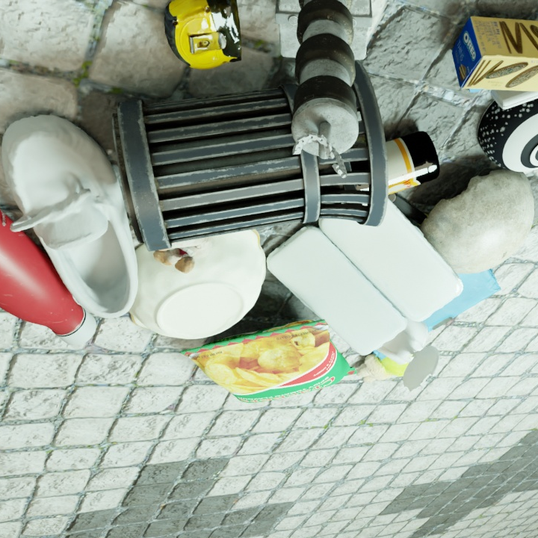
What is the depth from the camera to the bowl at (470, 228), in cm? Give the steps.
Edges: (432, 246), (528, 178)
True size across the line of sight: about 15.8 cm
Size in the image = sqrt((528 - 432)^2 + (246 - 178)^2) = 118 px
Focal length: about 690 px
Depth = focal length * true size / size in the image = 690 * 15.8 / 118 = 92.4 cm
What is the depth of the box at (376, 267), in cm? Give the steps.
Edges: (320, 218), (410, 326)
True size across the line of sight: about 18.4 cm
Size in the image = sqrt((410 - 320)^2 + (326 - 218)^2) = 141 px
Depth = focal length * true size / size in the image = 690 * 18.4 / 141 = 90.0 cm
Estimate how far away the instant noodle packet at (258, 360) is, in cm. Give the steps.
Edges: (185, 351), (353, 372)
True size across the line of sight: about 24.7 cm
Size in the image = sqrt((353 - 185)^2 + (372 - 351)^2) = 169 px
Depth = focal length * true size / size in the image = 690 * 24.7 / 169 = 100.8 cm
